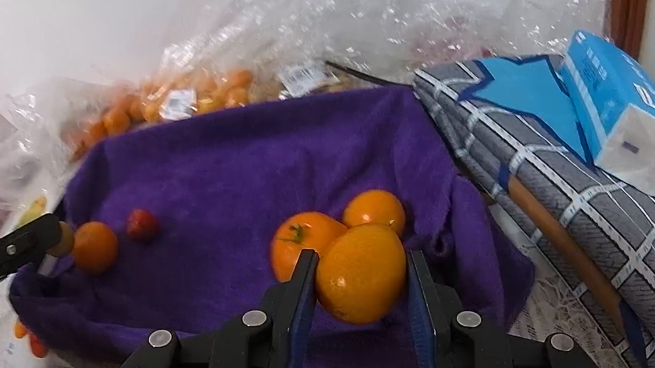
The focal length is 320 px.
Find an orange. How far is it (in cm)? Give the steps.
Pixel: (362, 270)
Endpoints: (316, 274), (405, 274)
Apparent size = 405 - 316 = 89 px
Real size ~ 3.0 cm
Distance = focal length * real size / apparent size = 320 * 3.0 / 89 = 10.8 cm
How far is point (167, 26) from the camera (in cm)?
34.6
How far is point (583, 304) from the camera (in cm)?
12.9
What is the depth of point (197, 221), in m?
0.202
